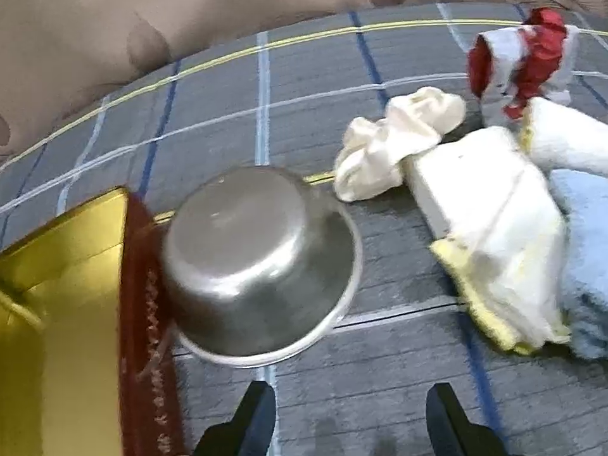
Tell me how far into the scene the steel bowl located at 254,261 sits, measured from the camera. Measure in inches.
7

